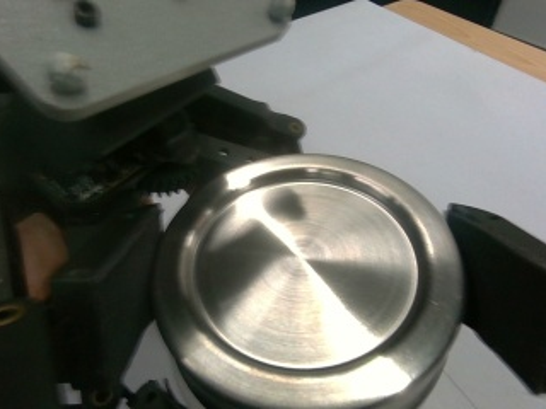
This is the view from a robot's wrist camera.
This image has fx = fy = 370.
Q1. What's the depth to the steel lid at (306, 271), in cm? A rough figure will do. If something is missing from the image, reply 'NOT_FOUND'.
A1. 8 cm.

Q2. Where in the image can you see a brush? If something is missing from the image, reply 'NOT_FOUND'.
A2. NOT_FOUND

Q3. Does pixel (38, 234) or the tape at (230, 189) sit farther from the camera? If something is missing from the image, reply 'NOT_FOUND'.
A3. NOT_FOUND

